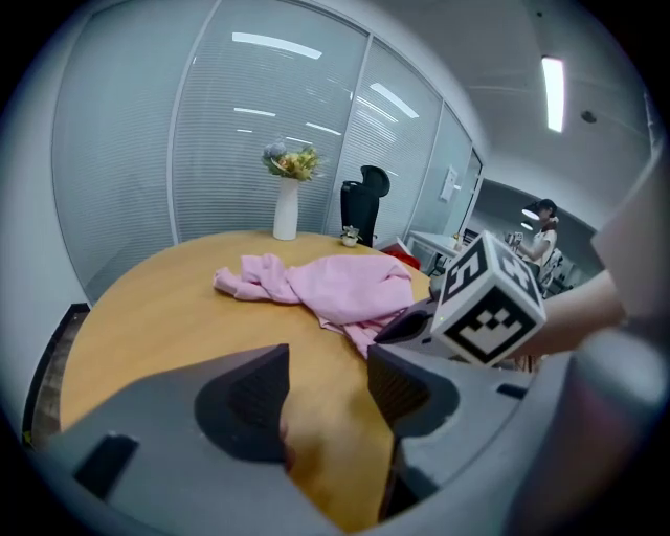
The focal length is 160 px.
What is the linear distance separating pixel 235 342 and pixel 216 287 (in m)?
0.134

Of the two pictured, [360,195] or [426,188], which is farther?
[426,188]

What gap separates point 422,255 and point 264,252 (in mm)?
2420

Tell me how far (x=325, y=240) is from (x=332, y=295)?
18.50 inches

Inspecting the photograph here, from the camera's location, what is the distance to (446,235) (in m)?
2.460

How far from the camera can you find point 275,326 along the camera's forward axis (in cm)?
25.0

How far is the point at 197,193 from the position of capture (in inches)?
28.52

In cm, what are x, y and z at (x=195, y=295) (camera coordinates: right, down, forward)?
(-27.2, 5.5, 25.5)

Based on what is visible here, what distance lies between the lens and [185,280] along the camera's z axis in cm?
28.3

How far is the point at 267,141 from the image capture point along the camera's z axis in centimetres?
77.0

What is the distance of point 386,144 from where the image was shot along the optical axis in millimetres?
1117

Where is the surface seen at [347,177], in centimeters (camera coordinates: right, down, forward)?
(11.8, -70.6, 112.7)

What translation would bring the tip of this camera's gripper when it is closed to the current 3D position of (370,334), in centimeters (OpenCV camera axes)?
(5.4, 5.4, 13.0)

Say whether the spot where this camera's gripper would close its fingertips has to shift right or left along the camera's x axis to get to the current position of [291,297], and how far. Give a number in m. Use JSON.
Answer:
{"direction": "left", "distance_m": 0.086}

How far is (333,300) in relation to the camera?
266 mm

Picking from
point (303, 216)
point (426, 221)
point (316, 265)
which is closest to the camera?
point (316, 265)

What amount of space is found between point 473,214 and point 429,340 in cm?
415.3

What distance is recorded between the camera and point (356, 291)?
268mm

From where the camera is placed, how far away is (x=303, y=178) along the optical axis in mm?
530

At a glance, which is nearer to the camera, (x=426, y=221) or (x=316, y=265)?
(x=316, y=265)

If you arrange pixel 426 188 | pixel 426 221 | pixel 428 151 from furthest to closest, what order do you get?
pixel 426 221 > pixel 426 188 > pixel 428 151

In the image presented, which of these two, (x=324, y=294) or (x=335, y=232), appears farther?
(x=335, y=232)

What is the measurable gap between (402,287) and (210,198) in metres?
1.108

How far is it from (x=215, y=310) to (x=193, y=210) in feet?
3.052

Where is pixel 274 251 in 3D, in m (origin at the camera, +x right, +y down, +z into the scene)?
(-0.189, -0.054, 0.505)

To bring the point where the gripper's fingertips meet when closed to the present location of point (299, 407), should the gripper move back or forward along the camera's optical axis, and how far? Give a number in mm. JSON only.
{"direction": "forward", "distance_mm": 38}

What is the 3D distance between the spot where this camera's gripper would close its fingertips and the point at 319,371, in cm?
12.8
